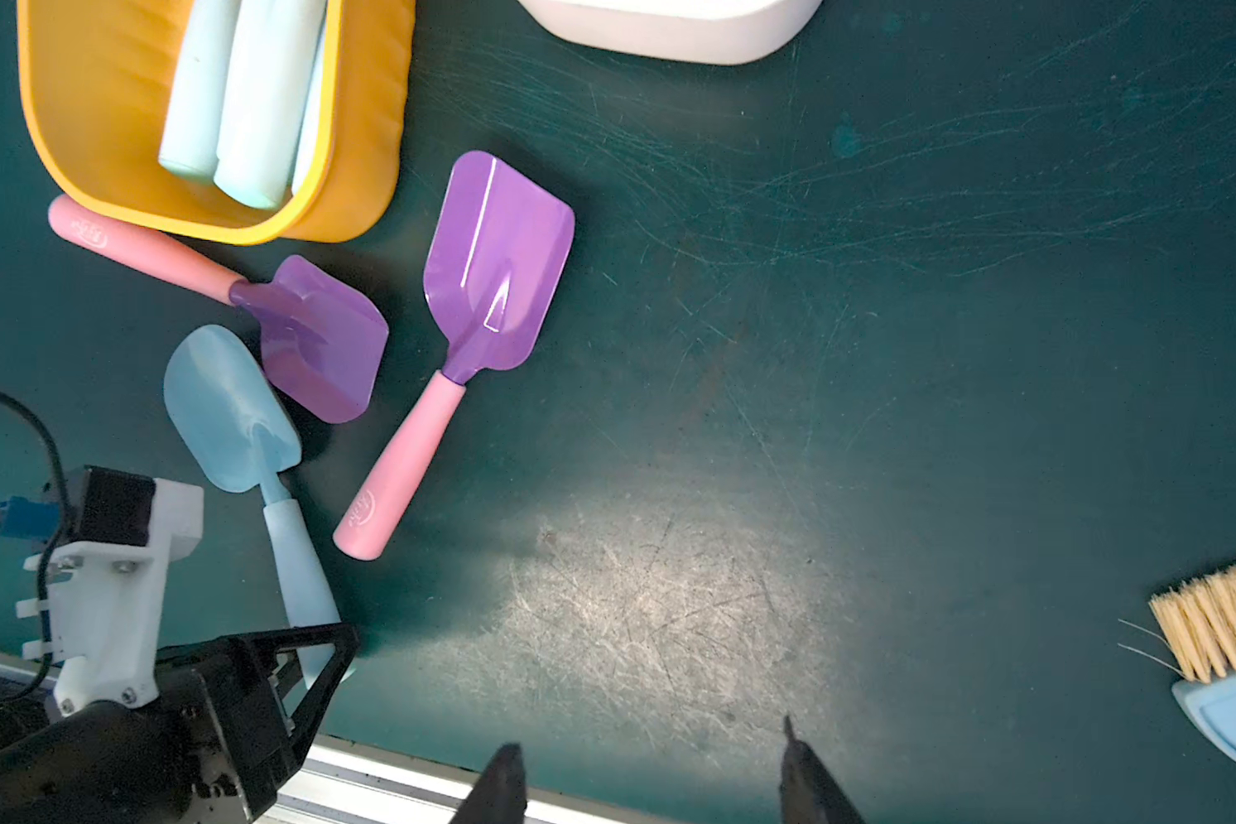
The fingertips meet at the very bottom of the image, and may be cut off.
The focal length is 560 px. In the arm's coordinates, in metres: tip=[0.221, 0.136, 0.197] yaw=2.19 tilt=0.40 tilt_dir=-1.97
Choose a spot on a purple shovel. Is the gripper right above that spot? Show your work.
Purple shovel: at (320, 339)
Spot straight below the gripper: (725, 528)
Error right in the image ≈ -0.219 m
Error up in the image ≈ 0.087 m
Image right, in the arm's axes = (cos(yaw), sin(yaw)) = (cos(2.19), sin(2.19)) = (-0.580, 0.814)
Image up, in the arm's axes = (-sin(yaw), cos(yaw)) = (-0.814, -0.580)
Move = error right * image right + error up * image up = -0.219 * (-0.580, 0.814) + 0.087 * (-0.814, -0.580) = (0.056, -0.229) m
Goal = tip + move = (0.221, 0.136) + (0.056, -0.229) = (0.277, -0.093) m
Length of the move = sqrt(0.056^2 + (-0.229)^2) = 0.236 m
Lined up (within 0.02 m)? 0.236 >= 0.02, so no
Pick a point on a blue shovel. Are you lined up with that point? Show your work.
Blue shovel: at (229, 412)
Spot straight below the gripper: (725, 528)
Error right in the image ≈ -0.284 m
Error up in the image ≈ 0.049 m
Image right, in the arm's axes = (cos(yaw), sin(yaw)) = (cos(2.19), sin(2.19)) = (-0.580, 0.814)
Image up, in the arm's axes = (-sin(yaw), cos(yaw)) = (-0.814, -0.580)
Move = error right * image right + error up * image up = -0.284 * (-0.580, 0.814) + 0.049 * (-0.814, -0.580) = (0.125, -0.260) m
Goal = tip + move = (0.221, 0.136) + (0.125, -0.260) = (0.346, -0.124) m
Length of the move = sqrt(0.125^2 + (-0.260)^2) = 0.288 m
Lined up (within 0.02 m)? 0.288 >= 0.02, so no
